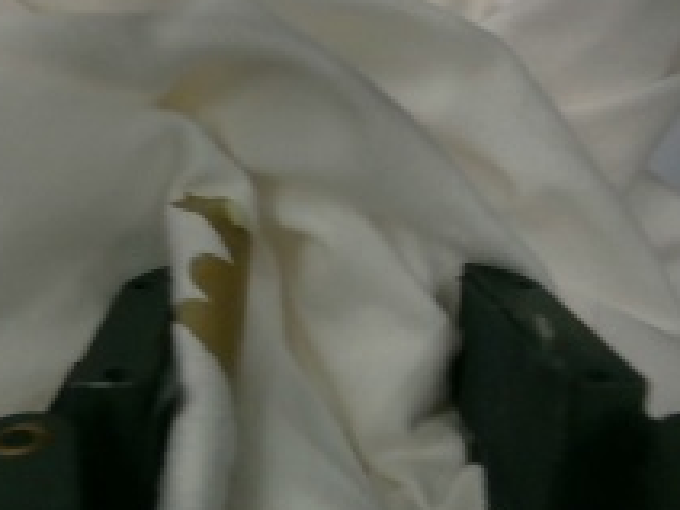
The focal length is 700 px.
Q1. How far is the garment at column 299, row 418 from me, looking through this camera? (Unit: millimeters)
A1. 84 millimeters.

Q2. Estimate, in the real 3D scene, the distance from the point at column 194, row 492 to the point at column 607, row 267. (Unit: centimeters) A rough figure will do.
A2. 8 centimeters.

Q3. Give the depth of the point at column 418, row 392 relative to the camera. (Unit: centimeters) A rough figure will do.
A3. 9 centimeters.

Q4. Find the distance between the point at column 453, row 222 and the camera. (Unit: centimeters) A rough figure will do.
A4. 10 centimeters.

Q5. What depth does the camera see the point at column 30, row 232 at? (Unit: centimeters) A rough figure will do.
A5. 9 centimeters.

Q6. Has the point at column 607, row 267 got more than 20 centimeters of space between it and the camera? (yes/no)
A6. No.

